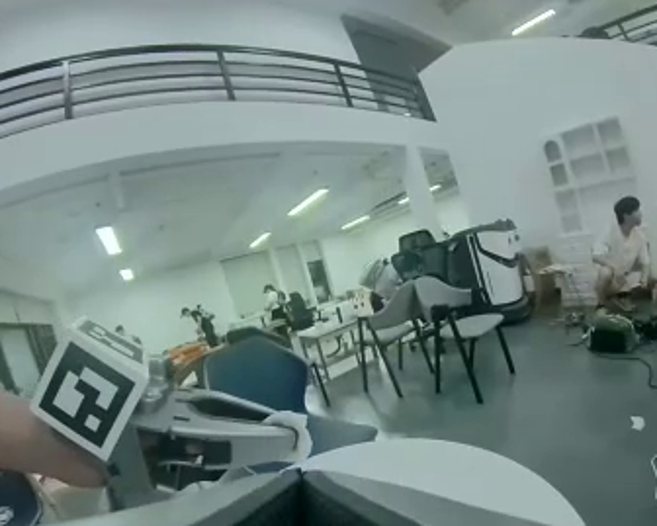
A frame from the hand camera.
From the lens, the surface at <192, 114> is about 2.6 metres away.
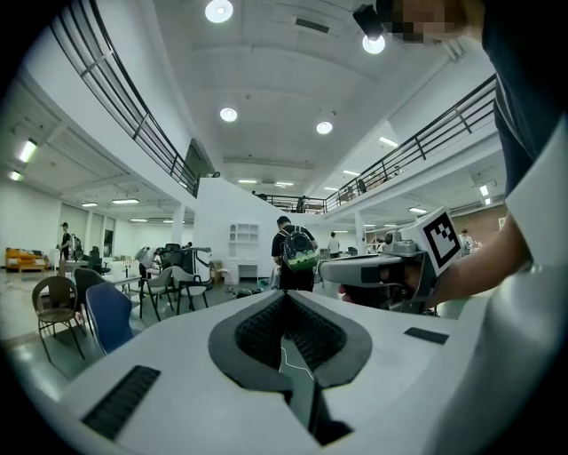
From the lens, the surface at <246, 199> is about 5.1 metres away.
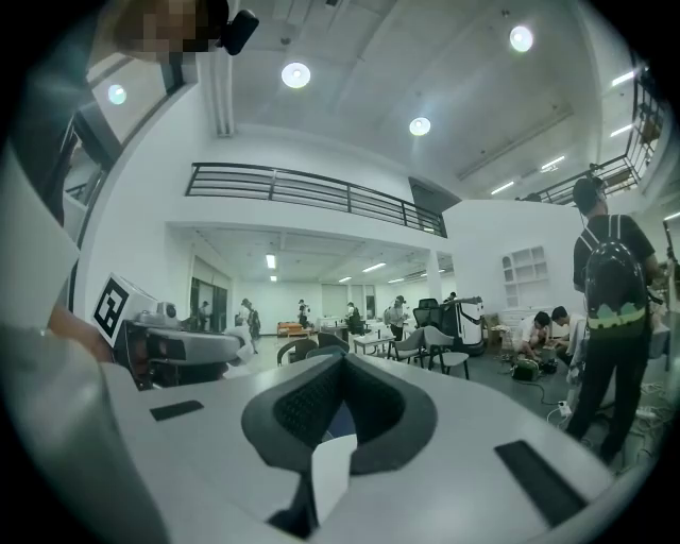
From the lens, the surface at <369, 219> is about 3.3 metres away.
